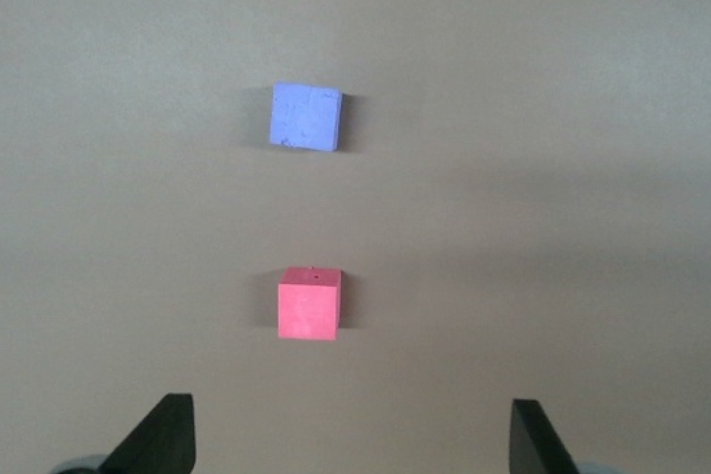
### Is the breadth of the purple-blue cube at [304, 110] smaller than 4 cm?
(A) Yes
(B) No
B

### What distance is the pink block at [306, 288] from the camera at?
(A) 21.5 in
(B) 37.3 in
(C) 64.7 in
A

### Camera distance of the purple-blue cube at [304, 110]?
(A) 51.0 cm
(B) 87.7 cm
A

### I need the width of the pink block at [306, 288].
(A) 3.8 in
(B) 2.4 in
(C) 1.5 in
B

